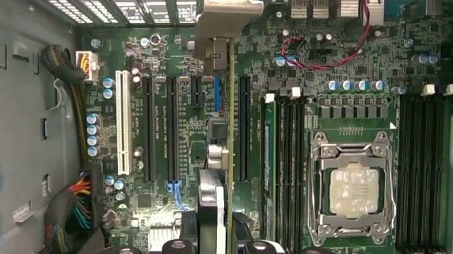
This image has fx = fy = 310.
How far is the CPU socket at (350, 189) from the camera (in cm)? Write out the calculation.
Actual span ≈ 8.3 cm
Edges: (350, 143), (351, 236)
Span in the image = √((351 − 350)² + (236 − 143)²) = 93 px
Distance = focal length × actual span ÷ span in the image = 310 × 8.3 ÷ 93 = 27.7 cm
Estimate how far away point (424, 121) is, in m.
0.27
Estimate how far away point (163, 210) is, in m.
0.27
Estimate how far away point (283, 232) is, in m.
0.27
